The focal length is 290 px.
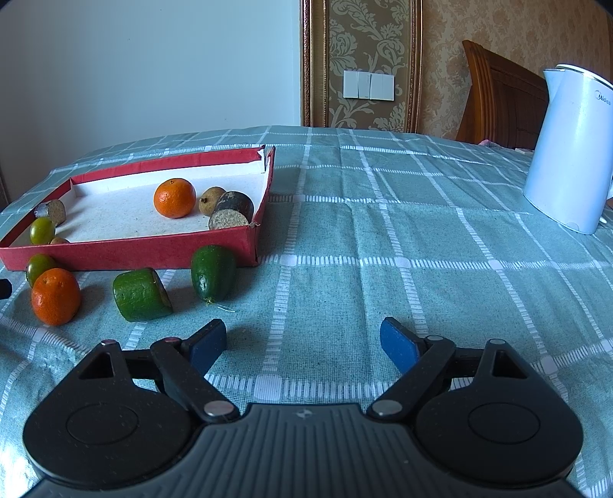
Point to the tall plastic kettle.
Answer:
[571, 153]

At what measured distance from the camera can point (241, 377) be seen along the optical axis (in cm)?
13.6

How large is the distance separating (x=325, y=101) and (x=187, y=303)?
0.787m

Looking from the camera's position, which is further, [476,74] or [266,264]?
[476,74]

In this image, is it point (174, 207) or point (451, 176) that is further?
point (451, 176)

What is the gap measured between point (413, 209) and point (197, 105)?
2.574 feet

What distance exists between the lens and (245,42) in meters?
0.683

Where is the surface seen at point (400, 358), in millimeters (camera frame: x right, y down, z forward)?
(40, 43, 110)

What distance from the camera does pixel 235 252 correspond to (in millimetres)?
200

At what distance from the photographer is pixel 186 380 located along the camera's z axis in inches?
2.57

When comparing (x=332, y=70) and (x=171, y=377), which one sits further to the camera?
(x=332, y=70)

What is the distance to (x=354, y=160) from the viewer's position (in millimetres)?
413

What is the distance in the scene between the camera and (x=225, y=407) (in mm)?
56

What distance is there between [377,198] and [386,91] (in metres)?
0.690

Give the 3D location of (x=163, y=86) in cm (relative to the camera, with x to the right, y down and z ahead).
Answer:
(-43.8, -52.8, 70.3)

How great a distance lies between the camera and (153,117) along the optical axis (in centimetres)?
75.3

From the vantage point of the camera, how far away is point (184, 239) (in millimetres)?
188

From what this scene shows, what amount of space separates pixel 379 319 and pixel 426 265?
0.237ft
